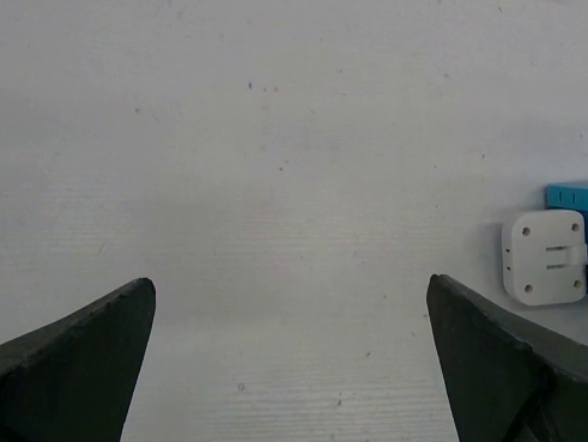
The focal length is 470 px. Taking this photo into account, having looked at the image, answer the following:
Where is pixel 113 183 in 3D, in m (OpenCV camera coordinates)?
(-0.113, -0.024, 0.297)

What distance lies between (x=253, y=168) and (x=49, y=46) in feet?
0.50

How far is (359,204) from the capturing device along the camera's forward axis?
0.33m

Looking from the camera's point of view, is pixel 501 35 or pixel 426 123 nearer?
pixel 426 123

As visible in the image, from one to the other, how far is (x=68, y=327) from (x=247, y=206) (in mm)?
212

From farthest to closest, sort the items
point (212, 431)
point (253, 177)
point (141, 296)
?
point (253, 177) → point (212, 431) → point (141, 296)

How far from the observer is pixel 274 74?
0.33 metres

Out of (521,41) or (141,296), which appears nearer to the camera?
(141,296)

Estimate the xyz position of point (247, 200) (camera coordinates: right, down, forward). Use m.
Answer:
(-0.031, -0.014, 0.313)

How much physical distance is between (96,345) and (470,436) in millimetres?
92

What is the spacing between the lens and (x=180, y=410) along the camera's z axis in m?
0.28

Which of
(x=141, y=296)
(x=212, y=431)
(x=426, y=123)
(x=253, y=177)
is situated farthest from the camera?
(x=426, y=123)

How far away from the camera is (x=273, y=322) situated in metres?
0.30

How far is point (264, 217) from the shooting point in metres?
0.31

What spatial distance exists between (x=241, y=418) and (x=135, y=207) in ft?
0.48

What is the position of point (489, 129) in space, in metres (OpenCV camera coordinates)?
(0.156, -0.073, 0.363)

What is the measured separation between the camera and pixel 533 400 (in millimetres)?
80

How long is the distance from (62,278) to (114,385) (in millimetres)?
187

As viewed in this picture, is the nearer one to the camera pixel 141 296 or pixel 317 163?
pixel 141 296

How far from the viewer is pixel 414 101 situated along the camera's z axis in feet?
1.16

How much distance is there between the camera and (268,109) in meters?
0.33

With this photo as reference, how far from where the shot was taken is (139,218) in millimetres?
297

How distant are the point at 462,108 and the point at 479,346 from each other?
0.30 m
